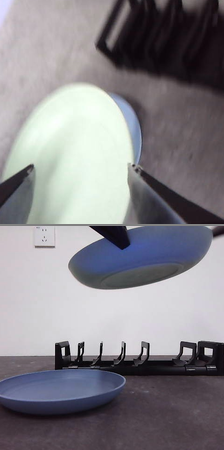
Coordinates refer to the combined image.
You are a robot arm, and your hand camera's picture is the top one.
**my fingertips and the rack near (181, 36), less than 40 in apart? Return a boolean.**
true

